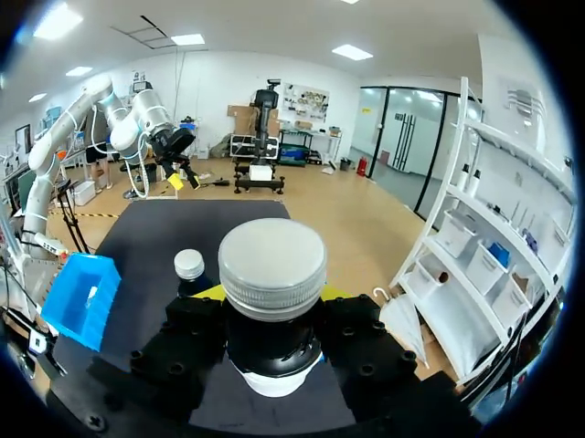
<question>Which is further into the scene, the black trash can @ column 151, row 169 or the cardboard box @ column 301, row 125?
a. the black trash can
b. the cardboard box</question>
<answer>b</answer>
